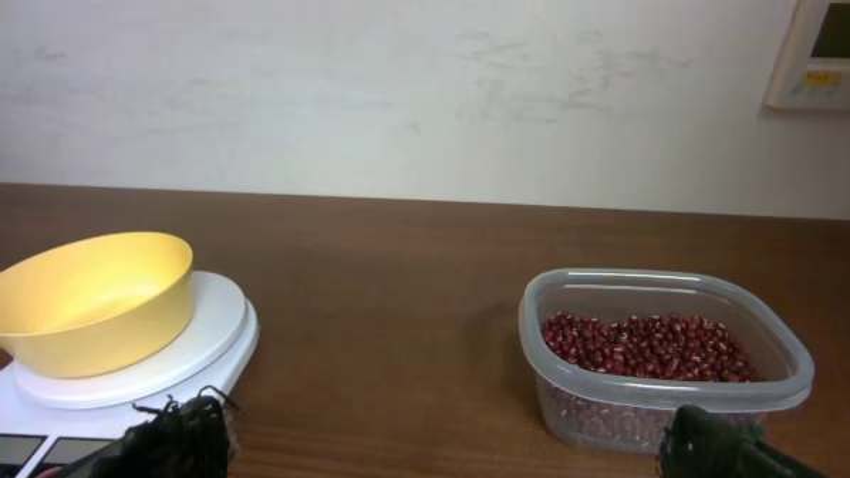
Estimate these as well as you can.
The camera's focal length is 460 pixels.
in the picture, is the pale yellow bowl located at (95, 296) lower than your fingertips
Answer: No.
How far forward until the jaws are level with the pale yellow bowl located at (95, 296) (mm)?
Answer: About 223 mm along the axis.
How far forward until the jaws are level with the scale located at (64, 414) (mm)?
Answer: About 136 mm along the axis.
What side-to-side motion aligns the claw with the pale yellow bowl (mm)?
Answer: Maybe 265 mm left.
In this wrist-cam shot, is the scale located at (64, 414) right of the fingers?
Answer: No
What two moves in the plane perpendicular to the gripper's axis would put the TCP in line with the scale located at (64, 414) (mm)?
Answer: The gripper should go 232 mm left and 129 mm down.
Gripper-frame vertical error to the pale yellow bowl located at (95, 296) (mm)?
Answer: Move the gripper 98 mm down.
